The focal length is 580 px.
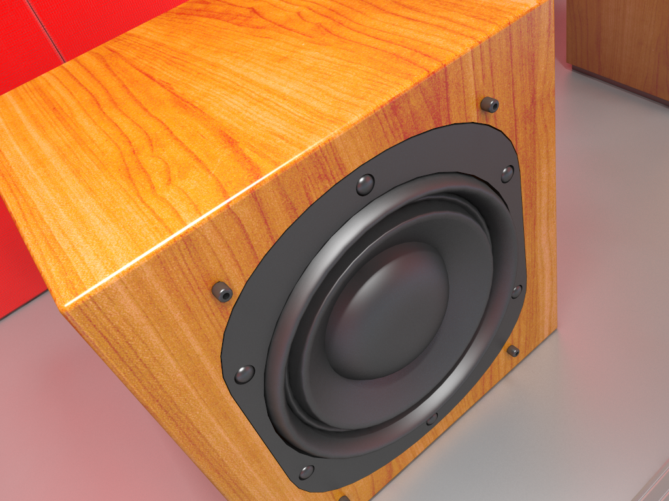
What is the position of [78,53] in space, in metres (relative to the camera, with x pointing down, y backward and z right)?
(-0.27, -0.79, -0.35)

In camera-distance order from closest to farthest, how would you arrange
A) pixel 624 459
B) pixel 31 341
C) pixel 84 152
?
pixel 84 152 < pixel 624 459 < pixel 31 341

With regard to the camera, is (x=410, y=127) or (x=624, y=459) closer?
(x=410, y=127)

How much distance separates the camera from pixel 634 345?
0.58 metres

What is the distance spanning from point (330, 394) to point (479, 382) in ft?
0.62

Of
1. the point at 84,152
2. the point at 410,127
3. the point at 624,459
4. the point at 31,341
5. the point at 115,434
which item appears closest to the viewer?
the point at 410,127

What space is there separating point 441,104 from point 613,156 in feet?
1.74

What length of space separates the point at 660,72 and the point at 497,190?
0.54 metres

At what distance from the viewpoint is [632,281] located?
0.64 meters

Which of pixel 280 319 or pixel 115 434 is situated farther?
pixel 115 434

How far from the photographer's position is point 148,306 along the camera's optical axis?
30cm

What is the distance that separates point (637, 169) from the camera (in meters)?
0.76

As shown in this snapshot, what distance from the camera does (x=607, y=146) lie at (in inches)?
31.9

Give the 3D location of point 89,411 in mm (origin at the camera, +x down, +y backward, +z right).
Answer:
(197, -708, -299)

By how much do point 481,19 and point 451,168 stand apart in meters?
0.10

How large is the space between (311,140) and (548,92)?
8.1 inches

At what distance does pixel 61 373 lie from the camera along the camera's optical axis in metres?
0.77

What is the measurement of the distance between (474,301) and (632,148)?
45cm

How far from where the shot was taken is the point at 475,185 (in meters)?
0.41

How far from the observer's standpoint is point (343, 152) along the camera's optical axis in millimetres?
335

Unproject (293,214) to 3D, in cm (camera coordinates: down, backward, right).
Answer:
(-2, -33, -2)

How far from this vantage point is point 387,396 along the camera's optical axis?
49 cm

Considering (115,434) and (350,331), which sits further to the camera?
(115,434)
